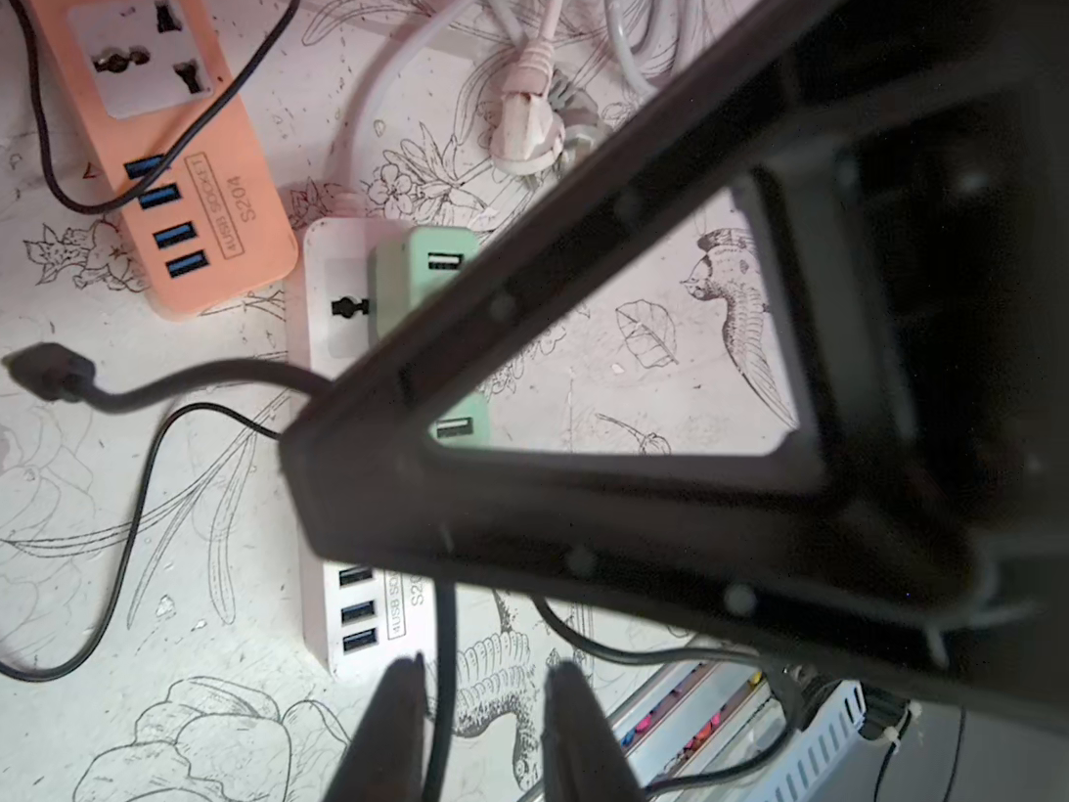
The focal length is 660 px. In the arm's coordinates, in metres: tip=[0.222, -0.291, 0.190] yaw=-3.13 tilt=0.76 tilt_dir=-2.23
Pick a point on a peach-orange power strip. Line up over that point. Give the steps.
Peach-orange power strip: at (206, 284)
Where the gripper would land: (489, 696)
Gap right in the image: about -0.021 m
Gap up in the image: about 0.076 m
Image right, in the arm's axes = (cos(yaw), sin(yaw)) = (cos(-3.13), sin(-3.13)) = (-1.000, -0.012)
Image up, in the arm's axes = (-sin(yaw), cos(yaw)) = (0.012, -1.000)
Move = gap right * image right + gap up * image up = -0.021 * (-1.000, -0.012) + 0.076 * (0.012, -1.000) = (0.022, -0.076) m
New position = tip + move = (0.222, -0.291) + (0.022, -0.076) = (0.244, -0.367) m
Length of the move = sqrt(0.022^2 + (-0.076)^2) = 0.079 m
Lined up already (within 0.02 m)? 0.079 >= 0.02, so no
